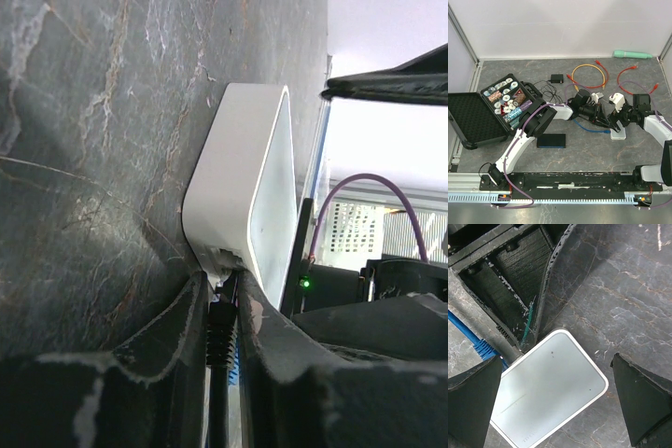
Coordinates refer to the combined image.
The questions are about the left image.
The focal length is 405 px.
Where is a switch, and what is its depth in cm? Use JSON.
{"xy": [244, 188], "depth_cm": 12.8}
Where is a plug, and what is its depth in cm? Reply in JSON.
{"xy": [220, 327], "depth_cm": 12.7}
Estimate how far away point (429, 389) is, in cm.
3.2
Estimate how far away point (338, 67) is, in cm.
54.4
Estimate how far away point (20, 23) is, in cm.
6.1
